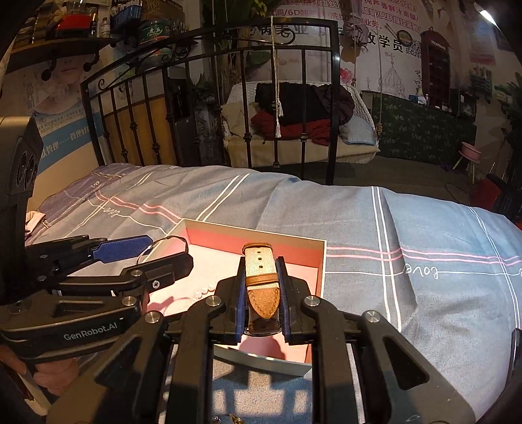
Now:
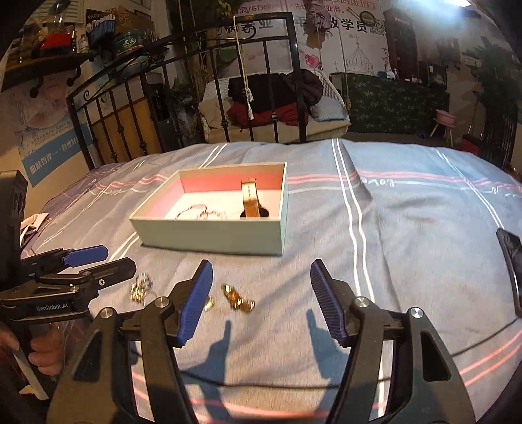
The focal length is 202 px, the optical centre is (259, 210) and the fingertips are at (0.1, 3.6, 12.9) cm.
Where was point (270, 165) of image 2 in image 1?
[307, 240]
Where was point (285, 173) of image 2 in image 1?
[325, 255]
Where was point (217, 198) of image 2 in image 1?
[229, 263]
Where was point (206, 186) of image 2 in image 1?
[218, 244]
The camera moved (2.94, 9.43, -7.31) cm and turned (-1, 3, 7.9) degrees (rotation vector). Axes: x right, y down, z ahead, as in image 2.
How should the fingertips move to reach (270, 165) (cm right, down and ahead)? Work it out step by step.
Same point in image 1: (307, 240)
Lens distortion: small
Corrected for the turn = (307, 240) rotated by (1, -3, -7.9) degrees = (299, 230)
Shift in y = 230 - 165 = 65 px
Pixels from centre = 230 - 210 = 20 px
Depth = (focal length · move down - pixels from centre · move ahead) / shift = (202 · 9.43 - 20 · (-7.31)) / 65 = (1904.86 - (-146.2)) / 65 = 2051.06 / 65 = 31.6 cm
Right of the camera ≈ 1.7 cm
Down from the camera ≈ -7.2 cm
From the fingertips = (right, down, depth) - fingertips = (1.7, -7.2, 31.6) - (0.1, 3.6, 12.9) = (1.6, -10.8, 18.7) cm
Between the fingers? no
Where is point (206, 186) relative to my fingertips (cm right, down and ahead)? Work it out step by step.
Same point in image 1: (218, 244)
Lens distortion: small
Corrected for the turn = (218, 244) rotated by (1, -3, -7.9) degrees = (212, 247)
Shift in y = 247 - 186 = 61 px
Pixels from centre = 247 - 210 = 37 px
Depth = (focal length · move down - pixels from centre · move ahead) / shift = (202 · 9.43 - 37 · (-7.31)) / 61 = (1904.86 - (-270.47)) / 61 = 2175.33 / 61 = 35.7 cm
Right of the camera ≈ -9.8 cm
Down from the camera ≈ -4.4 cm
From the fingertips = (right, down, depth) - fingertips = (-9.8, -4.4, 35.7) - (0.1, 3.6, 12.9) = (-9.9, -8.0, 22.8) cm
Between the fingers? no
